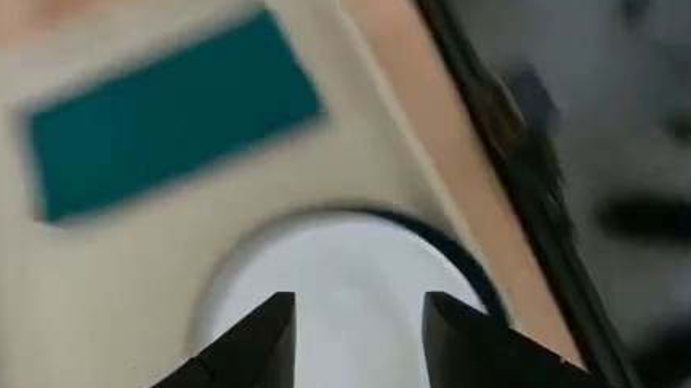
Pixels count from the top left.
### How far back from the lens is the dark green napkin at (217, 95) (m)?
0.42 metres.

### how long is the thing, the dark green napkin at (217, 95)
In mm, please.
I make the dark green napkin at (217, 95) about 234 millimetres.

